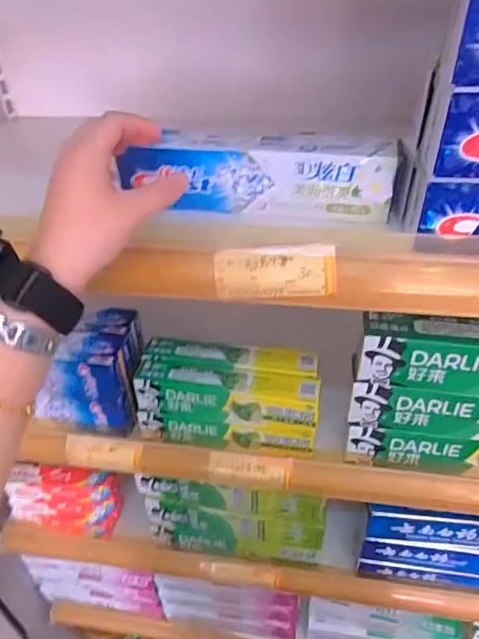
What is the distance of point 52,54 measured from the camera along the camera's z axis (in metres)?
0.68

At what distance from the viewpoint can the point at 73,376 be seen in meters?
0.48

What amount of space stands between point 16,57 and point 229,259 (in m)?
0.53

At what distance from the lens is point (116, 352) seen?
48.0 cm

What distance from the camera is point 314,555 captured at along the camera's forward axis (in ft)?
2.04

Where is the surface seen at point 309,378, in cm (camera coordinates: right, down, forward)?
(7.0, 5.9, 47.2)

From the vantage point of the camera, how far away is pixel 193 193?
0.40 m

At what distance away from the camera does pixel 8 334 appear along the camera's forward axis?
0.25 meters

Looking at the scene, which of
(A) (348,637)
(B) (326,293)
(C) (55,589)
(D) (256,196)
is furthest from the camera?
(C) (55,589)

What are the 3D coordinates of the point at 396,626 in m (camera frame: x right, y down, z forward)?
(0.248, 0.485, 0.750)

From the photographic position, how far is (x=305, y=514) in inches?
22.65

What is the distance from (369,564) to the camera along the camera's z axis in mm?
611

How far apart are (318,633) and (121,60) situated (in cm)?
98.0

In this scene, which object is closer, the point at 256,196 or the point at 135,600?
the point at 256,196

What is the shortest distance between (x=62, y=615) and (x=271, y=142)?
0.93m

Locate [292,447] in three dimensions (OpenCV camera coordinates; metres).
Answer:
(0.055, 0.133, 0.494)

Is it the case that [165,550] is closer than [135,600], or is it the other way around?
[165,550]

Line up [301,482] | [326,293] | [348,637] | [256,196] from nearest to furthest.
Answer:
[326,293] < [256,196] < [301,482] < [348,637]

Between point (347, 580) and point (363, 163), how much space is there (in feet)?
1.85

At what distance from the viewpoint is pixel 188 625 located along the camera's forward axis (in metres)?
0.82

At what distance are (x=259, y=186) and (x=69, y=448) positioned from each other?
360mm

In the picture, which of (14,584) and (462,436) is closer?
(462,436)

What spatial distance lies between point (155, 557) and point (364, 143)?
62.4 cm
